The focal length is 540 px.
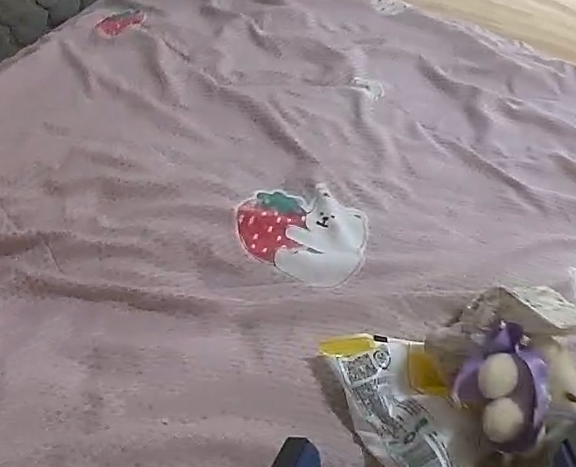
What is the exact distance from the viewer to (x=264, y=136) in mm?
425

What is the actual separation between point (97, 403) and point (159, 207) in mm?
140

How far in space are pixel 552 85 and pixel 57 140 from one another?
0.544 meters

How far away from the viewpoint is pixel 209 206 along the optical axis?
13.93 inches

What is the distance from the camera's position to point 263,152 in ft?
1.351

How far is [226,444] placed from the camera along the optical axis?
0.242 metres

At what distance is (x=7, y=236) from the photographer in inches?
12.02

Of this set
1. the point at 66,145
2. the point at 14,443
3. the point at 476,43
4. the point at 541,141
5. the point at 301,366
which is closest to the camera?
the point at 14,443

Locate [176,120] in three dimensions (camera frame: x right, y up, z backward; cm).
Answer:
(-9.2, 9.0, -41.8)

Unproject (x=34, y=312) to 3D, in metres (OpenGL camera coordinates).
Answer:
(-0.147, -0.038, -0.279)

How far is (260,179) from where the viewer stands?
385mm

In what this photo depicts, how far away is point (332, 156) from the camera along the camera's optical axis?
0.423m

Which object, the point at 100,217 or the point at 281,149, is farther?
the point at 281,149

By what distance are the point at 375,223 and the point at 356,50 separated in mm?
260

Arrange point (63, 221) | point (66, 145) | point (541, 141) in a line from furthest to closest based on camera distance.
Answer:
point (541, 141)
point (66, 145)
point (63, 221)

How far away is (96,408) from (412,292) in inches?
7.83

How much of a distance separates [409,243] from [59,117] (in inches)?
11.37

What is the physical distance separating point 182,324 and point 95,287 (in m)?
0.057

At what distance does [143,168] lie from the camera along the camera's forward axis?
1.217 ft

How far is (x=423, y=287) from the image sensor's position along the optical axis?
0.333 m

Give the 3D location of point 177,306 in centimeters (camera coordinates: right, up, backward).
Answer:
(-6.3, -3.9, -29.7)

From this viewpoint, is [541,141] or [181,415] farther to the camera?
[541,141]

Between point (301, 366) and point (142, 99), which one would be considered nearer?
point (301, 366)
